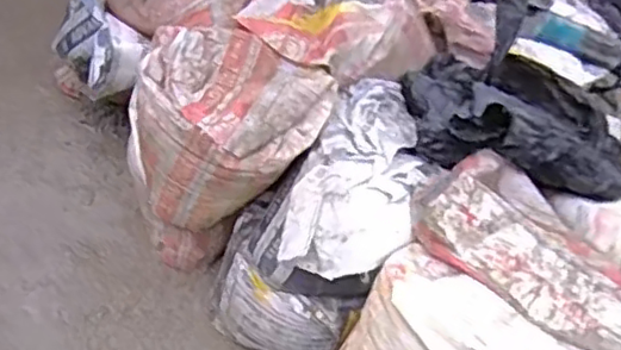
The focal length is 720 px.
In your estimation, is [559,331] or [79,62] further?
[79,62]

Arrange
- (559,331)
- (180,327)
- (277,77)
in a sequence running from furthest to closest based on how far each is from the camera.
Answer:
(180,327) → (277,77) → (559,331)

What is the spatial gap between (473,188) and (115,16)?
2.347 feet

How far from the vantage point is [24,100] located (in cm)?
151.0

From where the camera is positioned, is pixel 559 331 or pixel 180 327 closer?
pixel 559 331

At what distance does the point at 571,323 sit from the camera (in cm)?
110.2

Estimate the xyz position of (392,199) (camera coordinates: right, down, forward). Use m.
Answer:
(0.123, 0.040, 1.184)

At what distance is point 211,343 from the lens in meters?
1.415

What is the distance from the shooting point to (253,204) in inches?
53.05

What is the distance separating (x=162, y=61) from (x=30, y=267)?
53.6 cm

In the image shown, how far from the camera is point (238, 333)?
4.528 feet

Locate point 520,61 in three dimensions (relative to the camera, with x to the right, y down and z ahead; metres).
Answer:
(0.374, -0.207, 1.452)

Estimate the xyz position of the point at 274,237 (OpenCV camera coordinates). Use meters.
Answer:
(-0.063, 0.107, 1.247)

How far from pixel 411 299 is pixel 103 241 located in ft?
2.150

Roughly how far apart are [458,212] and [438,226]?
0.159ft

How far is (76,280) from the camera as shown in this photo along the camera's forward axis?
139.0 centimetres

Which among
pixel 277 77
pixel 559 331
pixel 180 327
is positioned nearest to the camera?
pixel 559 331

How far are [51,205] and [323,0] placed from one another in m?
0.665

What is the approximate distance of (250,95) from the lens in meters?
1.209

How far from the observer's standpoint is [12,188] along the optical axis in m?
1.430

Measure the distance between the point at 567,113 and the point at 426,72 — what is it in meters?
0.260

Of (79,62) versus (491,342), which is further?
(79,62)

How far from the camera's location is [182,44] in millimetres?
1187
